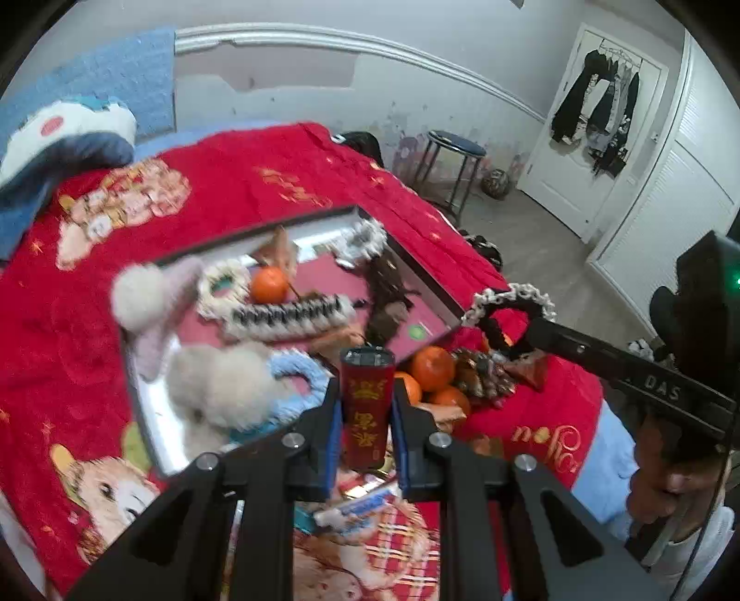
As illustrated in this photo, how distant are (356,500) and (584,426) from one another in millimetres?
284

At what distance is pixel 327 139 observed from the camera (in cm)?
61.4

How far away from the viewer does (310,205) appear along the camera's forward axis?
1.326 feet

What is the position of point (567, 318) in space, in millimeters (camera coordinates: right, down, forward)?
(1034, 34, 1200)

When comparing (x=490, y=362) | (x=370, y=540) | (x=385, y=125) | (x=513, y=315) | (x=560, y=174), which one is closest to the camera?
(x=370, y=540)

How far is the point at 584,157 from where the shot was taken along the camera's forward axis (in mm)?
1659

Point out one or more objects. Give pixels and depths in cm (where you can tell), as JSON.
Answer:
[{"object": "blue scrunchie", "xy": [296, 375], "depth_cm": 23.8}, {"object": "pillow", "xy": [64, 138]}, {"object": "stool", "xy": [458, 143], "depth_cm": 108.1}, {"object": "shallow tray", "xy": [148, 407], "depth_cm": 17.8}, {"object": "white scrunchie", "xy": [222, 282], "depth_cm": 27.9}, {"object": "fluffy plush bunny", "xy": [217, 383], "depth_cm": 16.0}]

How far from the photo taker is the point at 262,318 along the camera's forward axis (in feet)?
0.769

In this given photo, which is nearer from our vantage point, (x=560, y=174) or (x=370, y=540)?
(x=370, y=540)

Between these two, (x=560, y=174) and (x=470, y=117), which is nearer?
(x=470, y=117)

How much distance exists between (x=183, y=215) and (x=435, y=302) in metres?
0.371

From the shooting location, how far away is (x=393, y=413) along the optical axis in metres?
0.098

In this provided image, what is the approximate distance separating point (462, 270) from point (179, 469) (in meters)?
0.415

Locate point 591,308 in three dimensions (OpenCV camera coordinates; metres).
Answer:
(1.358, -0.024, 1.327)

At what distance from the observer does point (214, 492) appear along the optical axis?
2.21 inches

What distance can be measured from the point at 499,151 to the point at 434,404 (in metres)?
2.315

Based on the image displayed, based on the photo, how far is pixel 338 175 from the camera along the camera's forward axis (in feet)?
1.651

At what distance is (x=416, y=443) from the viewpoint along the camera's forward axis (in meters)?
0.081
